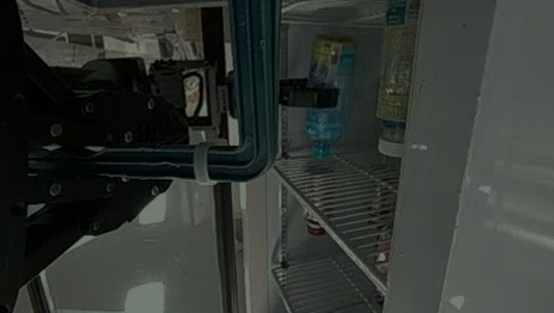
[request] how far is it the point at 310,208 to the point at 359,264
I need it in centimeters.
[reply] Around 12.8 cm, point to point.
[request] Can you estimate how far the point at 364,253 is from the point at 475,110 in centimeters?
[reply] Just about 22.7 cm.
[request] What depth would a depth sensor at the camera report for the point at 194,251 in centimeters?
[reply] About 71.8 cm.
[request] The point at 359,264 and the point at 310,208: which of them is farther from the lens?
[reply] The point at 310,208, I'd say.
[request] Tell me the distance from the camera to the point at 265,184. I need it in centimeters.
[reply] Around 67.0 cm.
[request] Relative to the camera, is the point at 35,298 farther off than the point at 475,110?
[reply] yes
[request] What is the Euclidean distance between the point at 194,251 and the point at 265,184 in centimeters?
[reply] I'd say 23.8 cm.
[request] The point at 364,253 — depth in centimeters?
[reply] Maybe 32.1 cm.
